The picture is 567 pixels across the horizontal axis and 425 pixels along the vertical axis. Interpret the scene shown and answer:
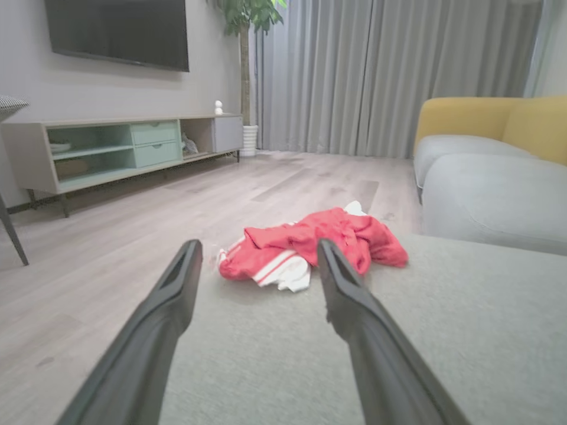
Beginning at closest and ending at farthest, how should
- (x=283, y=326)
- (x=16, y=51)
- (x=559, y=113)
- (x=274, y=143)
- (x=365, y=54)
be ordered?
1. (x=283, y=326)
2. (x=16, y=51)
3. (x=559, y=113)
4. (x=365, y=54)
5. (x=274, y=143)

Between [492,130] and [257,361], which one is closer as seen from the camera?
[257,361]

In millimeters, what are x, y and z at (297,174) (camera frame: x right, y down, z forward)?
(125, -341, 2631)

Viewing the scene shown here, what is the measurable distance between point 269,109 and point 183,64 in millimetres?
1615

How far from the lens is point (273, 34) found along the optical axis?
369.8 cm

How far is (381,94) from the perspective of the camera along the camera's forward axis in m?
3.497

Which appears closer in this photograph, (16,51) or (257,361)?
(257,361)

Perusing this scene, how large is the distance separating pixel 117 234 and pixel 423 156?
74.59 inches

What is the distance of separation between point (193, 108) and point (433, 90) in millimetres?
2589

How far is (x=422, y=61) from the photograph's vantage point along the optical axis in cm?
327.2

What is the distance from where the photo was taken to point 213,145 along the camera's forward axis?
2.690 metres

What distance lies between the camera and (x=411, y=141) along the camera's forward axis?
138.93 inches

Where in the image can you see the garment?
(352, 233)

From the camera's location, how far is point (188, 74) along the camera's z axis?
2728 mm

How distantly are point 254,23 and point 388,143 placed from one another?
2032 mm

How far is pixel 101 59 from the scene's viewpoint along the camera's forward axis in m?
1.822

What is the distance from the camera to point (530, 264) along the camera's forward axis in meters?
0.379

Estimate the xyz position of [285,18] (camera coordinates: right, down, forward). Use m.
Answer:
(0.021, -2.387, 3.597)
